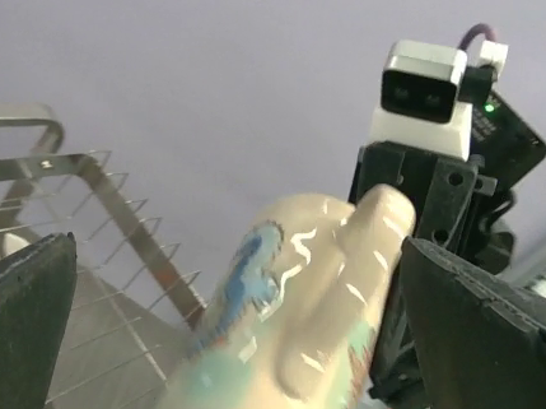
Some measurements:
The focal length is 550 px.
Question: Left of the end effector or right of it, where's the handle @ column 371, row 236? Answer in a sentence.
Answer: The handle @ column 371, row 236 lies to the gripper's right.

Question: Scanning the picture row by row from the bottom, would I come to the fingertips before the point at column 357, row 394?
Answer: No.

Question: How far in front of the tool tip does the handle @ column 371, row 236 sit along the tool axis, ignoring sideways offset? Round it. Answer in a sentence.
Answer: Measured along the approach axis, the fingertips are short of the handle @ column 371, row 236 by 5 cm.

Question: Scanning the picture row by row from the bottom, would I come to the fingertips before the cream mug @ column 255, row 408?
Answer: No.

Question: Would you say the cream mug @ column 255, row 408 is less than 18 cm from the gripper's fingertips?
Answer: Yes

